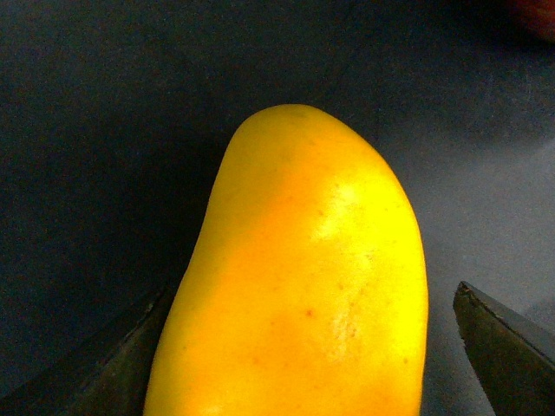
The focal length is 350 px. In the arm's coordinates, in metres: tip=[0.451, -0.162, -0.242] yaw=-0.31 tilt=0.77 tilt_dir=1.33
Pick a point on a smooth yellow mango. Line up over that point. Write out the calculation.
Smooth yellow mango: pixel (295, 277)
Going straight down, the gripper lands at: (305, 289)
Gap right in the image ≈ -0.003 m
Gap up in the image ≈ 0.001 m
Image right, in the arm's axes = (cos(yaw), sin(yaw)) = (cos(-0.31), sin(-0.31)) = (0.952, -0.305)
Image up, in the arm's axes = (-sin(yaw), cos(yaw)) = (0.305, 0.952)
Move = gap right × image right + gap up × image up = -0.003 × (0.952, -0.305) + 0.001 × (0.305, 0.952) = (-0.003, 0.002) m
New position = tip + move = (0.451, -0.162) + (-0.003, 0.002) = (0.448, -0.160) m
Length of the move = √((-0.003)² + 0.002²) = 0.004 m
Already lined up (within 0.02 m)? 0.004 < 0.02, so yes
